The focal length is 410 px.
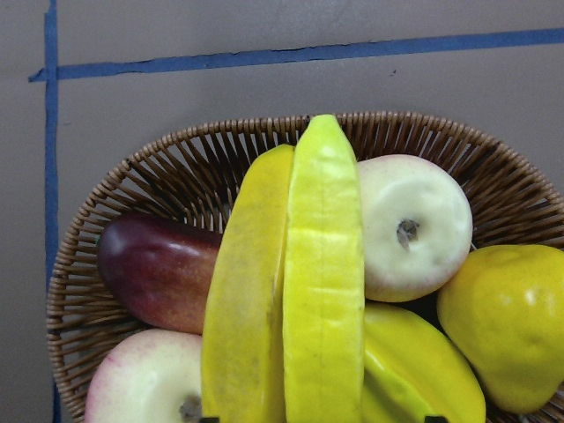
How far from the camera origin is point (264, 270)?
18.1 centimetres

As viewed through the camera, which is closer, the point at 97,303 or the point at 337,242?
the point at 337,242

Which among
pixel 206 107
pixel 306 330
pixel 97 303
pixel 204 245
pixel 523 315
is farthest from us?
pixel 206 107

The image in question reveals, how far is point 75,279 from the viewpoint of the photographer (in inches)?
9.79

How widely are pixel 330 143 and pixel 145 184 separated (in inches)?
5.05

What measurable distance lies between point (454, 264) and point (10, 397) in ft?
1.014

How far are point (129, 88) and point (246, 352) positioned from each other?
0.208m

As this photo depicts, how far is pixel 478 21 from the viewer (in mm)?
271

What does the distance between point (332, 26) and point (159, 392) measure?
0.247 metres

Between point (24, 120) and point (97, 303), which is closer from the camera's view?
point (97, 303)

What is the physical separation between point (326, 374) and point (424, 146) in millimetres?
148

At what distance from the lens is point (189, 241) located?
0.224 meters

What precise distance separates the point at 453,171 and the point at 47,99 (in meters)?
0.282

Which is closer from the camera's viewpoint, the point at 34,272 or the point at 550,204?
the point at 550,204

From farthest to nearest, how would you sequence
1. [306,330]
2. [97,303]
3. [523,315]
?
[97,303] → [523,315] → [306,330]

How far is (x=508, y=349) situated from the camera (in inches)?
7.32

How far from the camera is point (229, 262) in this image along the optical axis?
19.2cm

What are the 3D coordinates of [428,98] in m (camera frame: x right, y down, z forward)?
(0.097, -0.075, 0.272)

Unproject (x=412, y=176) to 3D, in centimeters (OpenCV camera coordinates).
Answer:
(6.3, -1.6, 19.7)

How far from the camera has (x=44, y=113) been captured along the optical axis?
0.958 ft

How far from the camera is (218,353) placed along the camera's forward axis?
0.180 m

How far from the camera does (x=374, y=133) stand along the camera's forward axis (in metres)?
0.238

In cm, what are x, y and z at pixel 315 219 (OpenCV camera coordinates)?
(1.4, 0.4, 16.9)
